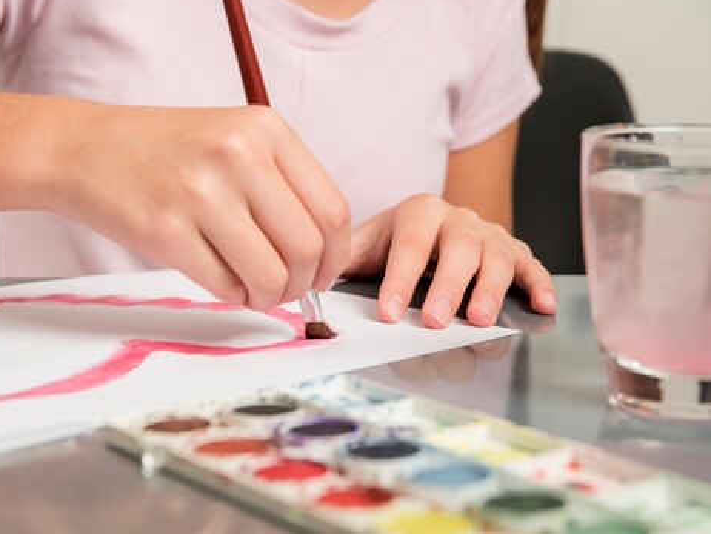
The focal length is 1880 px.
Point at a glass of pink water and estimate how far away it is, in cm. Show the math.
Location: (651, 263)
Endpoints: (642, 128), (664, 414)
Apparent size = sqrt((664 - 642)^2 + (414 - 128)^2) = 287 px
Actual size ≈ 9.0 cm
Distance = focal length * actual size / apparent size = 1880 * 9.0 / 287 = 59.0 cm
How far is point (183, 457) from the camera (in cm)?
53.9
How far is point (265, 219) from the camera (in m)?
0.665
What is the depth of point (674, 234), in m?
0.579
